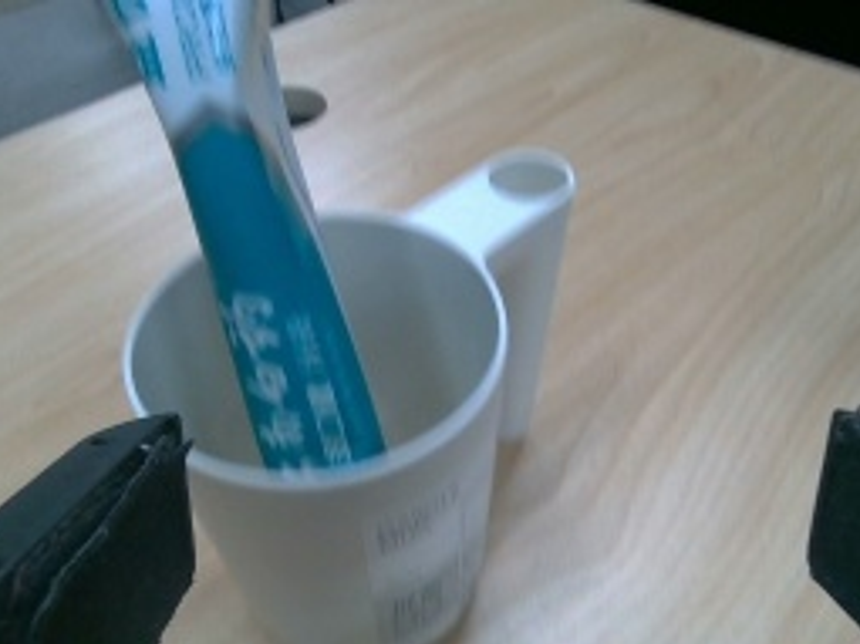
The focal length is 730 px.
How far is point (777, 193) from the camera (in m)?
0.338
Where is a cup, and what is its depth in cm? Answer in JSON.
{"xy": [338, 483], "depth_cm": 14.5}
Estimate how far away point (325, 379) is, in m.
0.152
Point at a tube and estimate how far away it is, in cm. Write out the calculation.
Location: (258, 254)
Opposite edges: (199, 243), (311, 206)
Size in pixels = √((311 − 199)² + (243 − 206)²) = 118 px
Physical size ≈ 2.4 cm
Distance = focal length × physical size ÷ size in pixels = 730 × 2.4 ÷ 118 = 14.8 cm
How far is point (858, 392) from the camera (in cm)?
26.0
